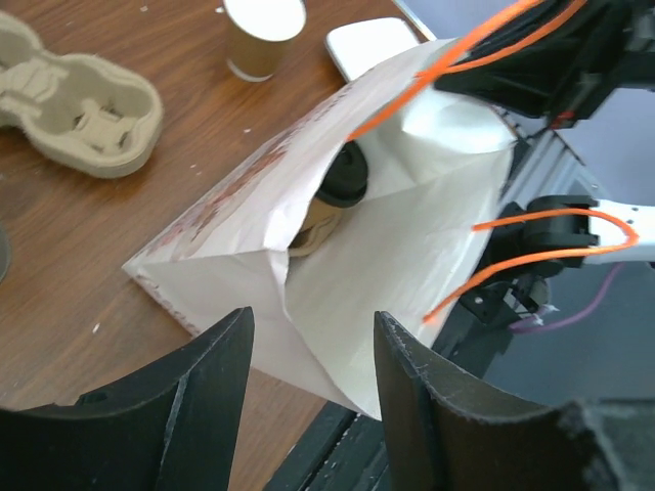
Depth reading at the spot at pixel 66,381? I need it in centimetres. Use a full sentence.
The spot at pixel 66,381 has a depth from the camera of 35.9 centimetres.
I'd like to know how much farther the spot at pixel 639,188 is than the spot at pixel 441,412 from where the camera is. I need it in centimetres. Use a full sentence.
Behind the spot at pixel 441,412, at a greater camera distance, sits the spot at pixel 639,188, by 63.1 centimetres.
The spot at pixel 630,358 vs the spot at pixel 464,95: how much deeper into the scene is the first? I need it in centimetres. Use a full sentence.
In this image, the spot at pixel 630,358 is behind the spot at pixel 464,95 by roughly 32.3 centimetres.
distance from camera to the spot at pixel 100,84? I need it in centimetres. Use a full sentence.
The photo places the spot at pixel 100,84 at a depth of 38.9 centimetres.
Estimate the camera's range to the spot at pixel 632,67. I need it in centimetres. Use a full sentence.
The spot at pixel 632,67 has a depth from the camera of 21.6 centimetres.
